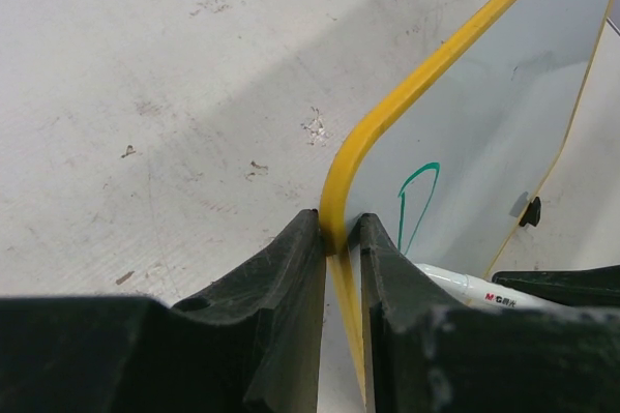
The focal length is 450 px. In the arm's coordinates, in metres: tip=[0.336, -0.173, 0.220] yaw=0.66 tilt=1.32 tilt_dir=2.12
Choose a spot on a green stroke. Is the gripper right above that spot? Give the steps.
Green stroke: pixel (433, 165)
Where the gripper would land: (340, 220)
Error right in the image ≈ 0.041 m
Error up in the image ≈ 0.030 m
Image right, in the arm's axes = (cos(yaw), sin(yaw)) = (cos(0.66), sin(0.66)) = (0.790, 0.613)
Image up, in the arm's axes = (-sin(yaw), cos(yaw)) = (-0.613, 0.790)
Move = error right × image right + error up × image up = 0.041 × (0.790, 0.613) + 0.030 × (-0.613, 0.790) = (0.014, 0.049) m
New position = tip + move = (0.336, -0.173) + (0.014, 0.049) = (0.350, -0.124) m
Length of the move = √(0.014² + 0.049²) = 0.051 m
Lined up (within 0.02 m)? 0.051 ≥ 0.02, so no
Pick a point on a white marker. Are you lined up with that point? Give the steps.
White marker: pixel (463, 286)
Where the gripper would land: (340, 220)
Error right in the image ≈ 0.071 m
Error up in the image ≈ -0.012 m
Image right, in the arm's axes = (cos(yaw), sin(yaw)) = (cos(0.66), sin(0.66)) = (0.790, 0.613)
Image up, in the arm's axes = (-sin(yaw), cos(yaw)) = (-0.613, 0.790)
Move = error right × image right + error up × image up = 0.071 × (0.790, 0.613) + (-0.012) × (-0.613, 0.790) = (0.063, 0.034) m
New position = tip + move = (0.336, -0.173) + (0.063, 0.034) = (0.399, -0.139) m
Length of the move = √(0.063² + 0.034²) = 0.072 m
Lined up (within 0.02 m)? 0.072 ≥ 0.02, so no
